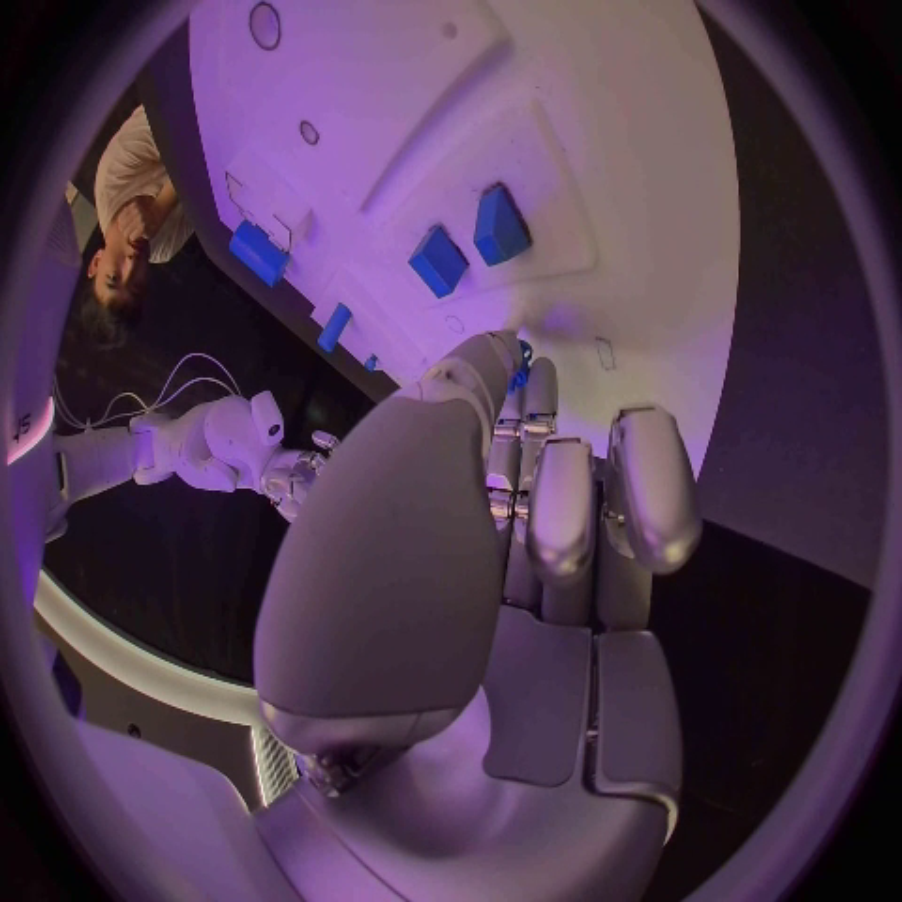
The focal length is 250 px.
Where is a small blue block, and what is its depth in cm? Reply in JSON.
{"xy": [436, 262], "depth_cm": 9.9}
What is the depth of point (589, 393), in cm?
14.8
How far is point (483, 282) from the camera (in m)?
0.114
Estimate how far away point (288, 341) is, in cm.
62.6
